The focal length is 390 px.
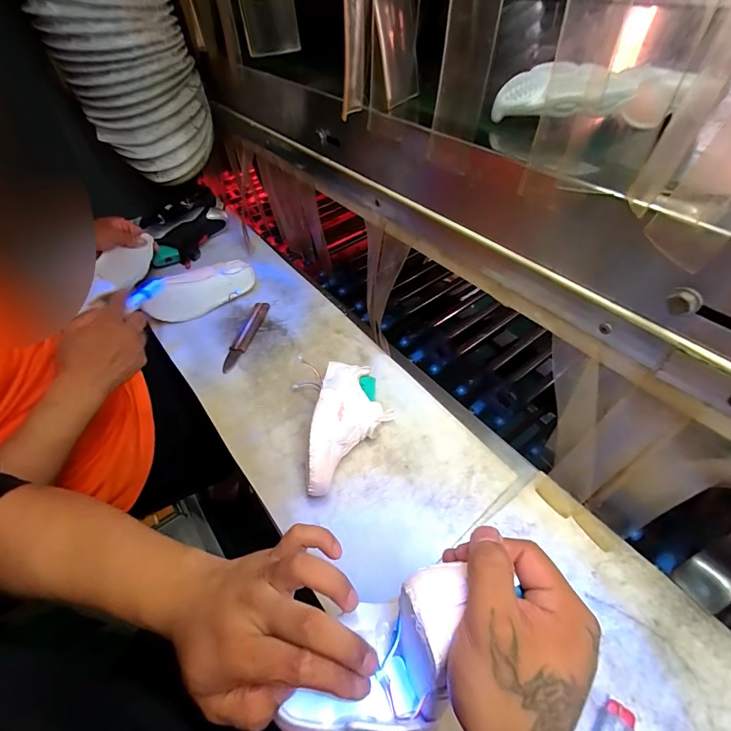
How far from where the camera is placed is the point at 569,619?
21.3cm

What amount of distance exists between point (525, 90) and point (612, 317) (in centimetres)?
21.1

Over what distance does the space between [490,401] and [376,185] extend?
350 millimetres

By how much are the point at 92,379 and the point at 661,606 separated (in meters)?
0.686

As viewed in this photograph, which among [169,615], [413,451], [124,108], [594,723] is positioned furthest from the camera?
[124,108]

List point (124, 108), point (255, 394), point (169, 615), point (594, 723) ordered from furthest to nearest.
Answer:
point (124, 108), point (255, 394), point (594, 723), point (169, 615)

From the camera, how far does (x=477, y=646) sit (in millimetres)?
200

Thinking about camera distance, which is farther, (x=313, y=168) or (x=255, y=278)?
(x=255, y=278)

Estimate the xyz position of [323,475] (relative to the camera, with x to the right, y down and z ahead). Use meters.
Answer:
(-0.047, 0.124, 0.436)

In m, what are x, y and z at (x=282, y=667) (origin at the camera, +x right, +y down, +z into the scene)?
(-0.051, 0.186, 0.239)

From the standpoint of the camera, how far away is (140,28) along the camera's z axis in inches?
22.51

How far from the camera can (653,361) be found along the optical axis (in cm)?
30.5

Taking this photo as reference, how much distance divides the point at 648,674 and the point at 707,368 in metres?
0.281

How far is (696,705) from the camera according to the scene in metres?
0.329

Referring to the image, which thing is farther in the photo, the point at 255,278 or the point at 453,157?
the point at 255,278

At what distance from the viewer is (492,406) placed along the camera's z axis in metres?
0.589

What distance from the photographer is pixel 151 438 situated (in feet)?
2.185

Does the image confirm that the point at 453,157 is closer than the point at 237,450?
Yes

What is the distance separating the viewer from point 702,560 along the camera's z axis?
393mm

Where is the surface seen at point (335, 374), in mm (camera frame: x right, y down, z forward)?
(-40, 13, 514)

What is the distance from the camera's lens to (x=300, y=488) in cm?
47.8

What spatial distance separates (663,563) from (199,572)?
1.594 feet

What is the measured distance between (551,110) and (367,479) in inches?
16.46
